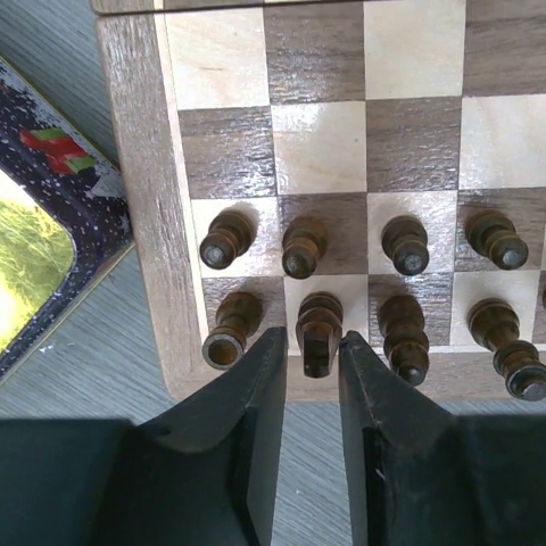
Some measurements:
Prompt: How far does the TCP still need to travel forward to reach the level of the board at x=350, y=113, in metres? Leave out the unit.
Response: 0.060

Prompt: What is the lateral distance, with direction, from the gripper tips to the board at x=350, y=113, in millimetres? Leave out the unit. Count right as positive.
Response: 13

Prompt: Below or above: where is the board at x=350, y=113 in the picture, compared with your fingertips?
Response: above

